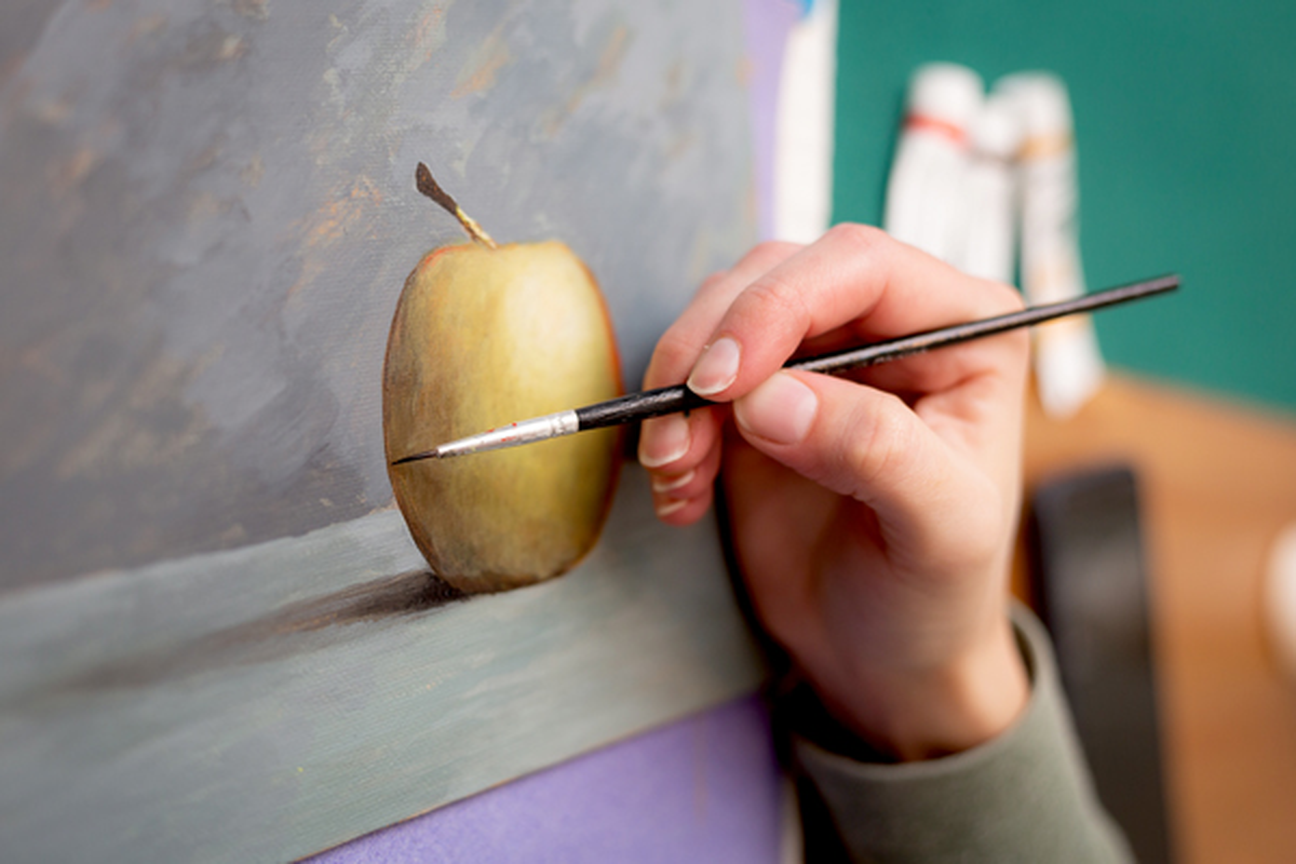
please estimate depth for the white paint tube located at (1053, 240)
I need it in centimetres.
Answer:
Approx. 38.4 cm
